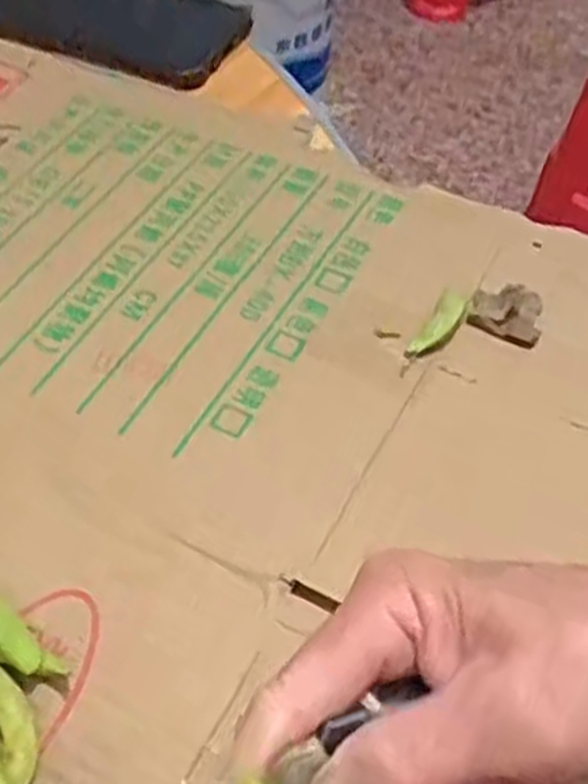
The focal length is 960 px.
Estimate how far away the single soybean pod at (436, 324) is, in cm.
41.7
